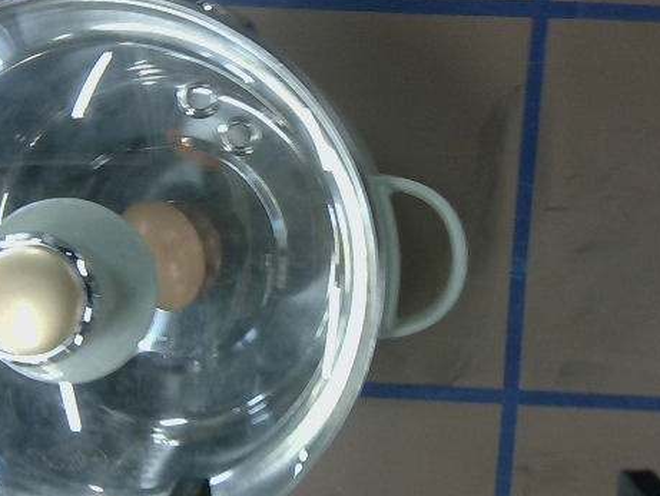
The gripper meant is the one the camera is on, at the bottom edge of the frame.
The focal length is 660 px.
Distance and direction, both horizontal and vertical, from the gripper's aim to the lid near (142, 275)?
Left 9.4 cm, then up 3.8 cm.
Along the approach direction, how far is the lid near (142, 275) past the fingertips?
9.3 cm.
